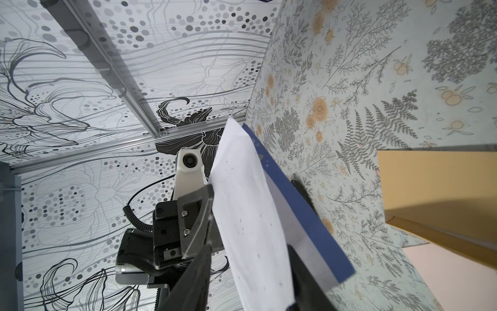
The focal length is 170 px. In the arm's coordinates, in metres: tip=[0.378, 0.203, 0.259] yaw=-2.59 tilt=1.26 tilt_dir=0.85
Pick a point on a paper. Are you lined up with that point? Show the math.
Paper: at (251, 226)
Where the gripper would land if it went straight down: (292, 237)
Offset right in the image ~ -0.021 m
Offset up in the image ~ -0.017 m (measured in the arm's xy plane; from this camera angle, the point appears above the landing spot)
Image right, in the arm's axes = (cos(yaw), sin(yaw)) = (cos(-2.59), sin(-2.59)) = (-0.852, -0.524)
Image up, in the arm's axes = (-sin(yaw), cos(yaw)) = (0.524, -0.852)
Move = offset right * image right + offset up * image up = -0.021 * (-0.852, -0.524) + (-0.017) * (0.524, -0.852) = (0.009, 0.025) m
Target = tip + move = (0.378, 0.203) + (0.009, 0.025) = (0.387, 0.228) m
Length of the move = sqrt(0.009**2 + 0.025**2) = 0.027 m
Lined up (within 0.02 m)? 0.027 >= 0.02, so no
